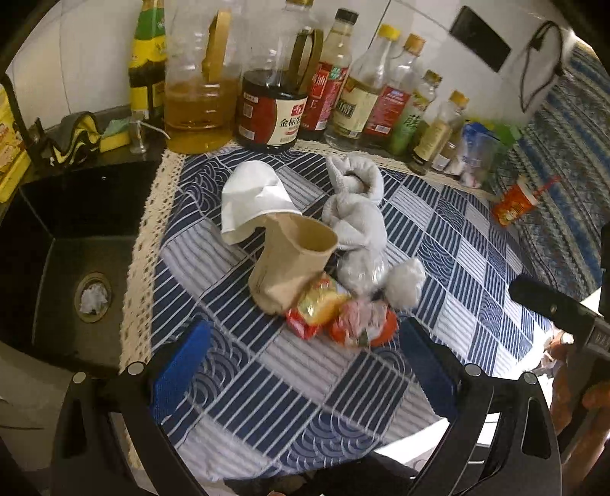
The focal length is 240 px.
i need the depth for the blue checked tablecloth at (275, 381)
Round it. 7 inches
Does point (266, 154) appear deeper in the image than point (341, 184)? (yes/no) Yes
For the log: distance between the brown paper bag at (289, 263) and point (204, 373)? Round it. 5 inches
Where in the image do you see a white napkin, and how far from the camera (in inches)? (251, 198), 9 inches
